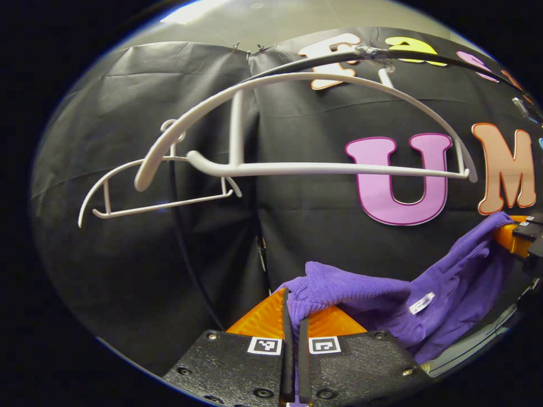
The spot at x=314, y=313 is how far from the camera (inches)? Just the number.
3.6

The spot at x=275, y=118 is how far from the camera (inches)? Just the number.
23.0

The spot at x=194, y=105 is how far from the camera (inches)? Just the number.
17.9

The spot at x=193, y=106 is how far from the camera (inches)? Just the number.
17.8

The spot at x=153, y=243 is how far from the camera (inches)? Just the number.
14.5

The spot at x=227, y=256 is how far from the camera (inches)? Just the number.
20.5

